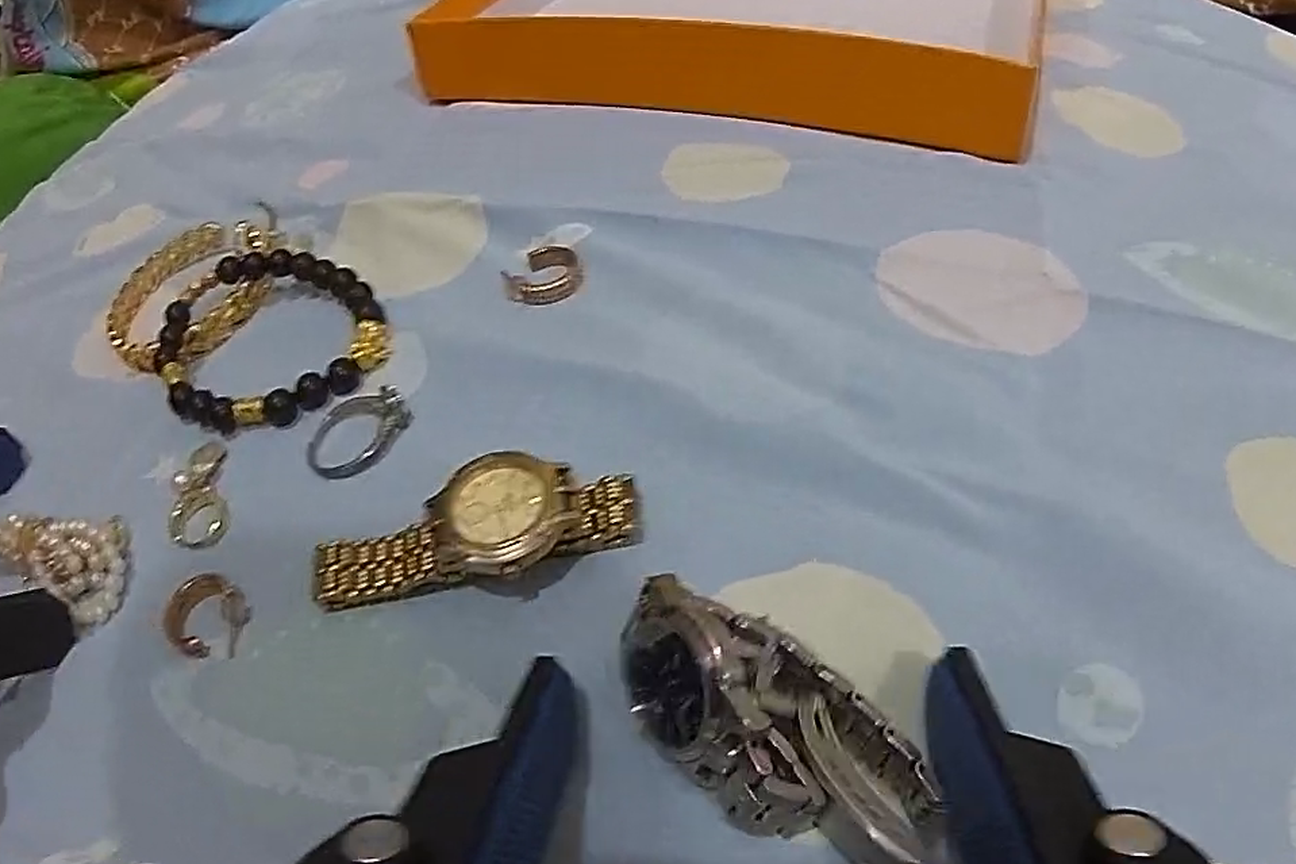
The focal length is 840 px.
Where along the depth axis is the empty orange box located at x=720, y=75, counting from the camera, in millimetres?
The empty orange box located at x=720, y=75 sits about 228 mm away.
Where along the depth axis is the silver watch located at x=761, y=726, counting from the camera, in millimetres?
The silver watch located at x=761, y=726 sits about 109 mm away.
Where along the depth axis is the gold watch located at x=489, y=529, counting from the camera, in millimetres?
The gold watch located at x=489, y=529 sits about 135 mm away.
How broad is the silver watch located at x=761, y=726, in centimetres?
About 2.6 cm across.
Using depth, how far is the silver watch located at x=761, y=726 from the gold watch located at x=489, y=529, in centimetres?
About 5.7 cm.
